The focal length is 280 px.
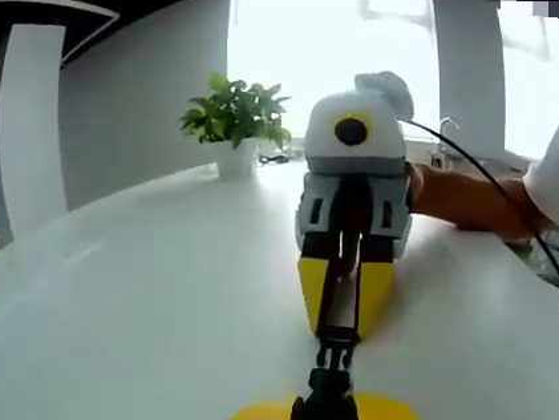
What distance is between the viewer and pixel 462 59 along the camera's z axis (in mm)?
1672

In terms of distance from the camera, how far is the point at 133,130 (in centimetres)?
236.8

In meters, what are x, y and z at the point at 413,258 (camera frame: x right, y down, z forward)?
(0.135, 0.045, 0.258)

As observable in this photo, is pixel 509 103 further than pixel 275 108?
Yes

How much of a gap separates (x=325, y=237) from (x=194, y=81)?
7.961 feet

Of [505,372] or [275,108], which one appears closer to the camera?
[505,372]

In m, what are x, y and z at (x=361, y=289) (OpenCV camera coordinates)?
(0.050, 0.048, 0.163)

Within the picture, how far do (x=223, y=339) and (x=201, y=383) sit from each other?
0.039 metres

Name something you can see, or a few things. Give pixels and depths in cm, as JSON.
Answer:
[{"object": "white table", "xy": [90, 331], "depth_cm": 17.8}]

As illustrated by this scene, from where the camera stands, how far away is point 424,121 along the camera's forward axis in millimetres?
1996

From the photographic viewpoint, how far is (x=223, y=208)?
51.6 cm

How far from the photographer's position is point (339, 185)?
22.5cm

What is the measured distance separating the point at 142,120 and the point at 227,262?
100.87 inches

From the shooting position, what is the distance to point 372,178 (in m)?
0.223

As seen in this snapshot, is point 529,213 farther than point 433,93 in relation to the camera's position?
No

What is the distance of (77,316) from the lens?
0.198 m

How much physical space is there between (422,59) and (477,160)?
3.055ft

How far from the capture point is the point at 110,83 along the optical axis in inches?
89.96
